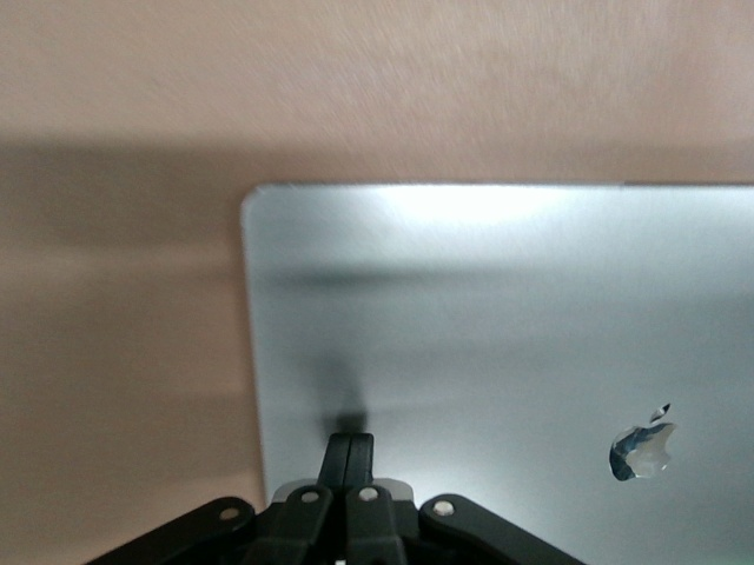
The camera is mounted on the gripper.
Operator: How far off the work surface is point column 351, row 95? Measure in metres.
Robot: about 0.000 metres
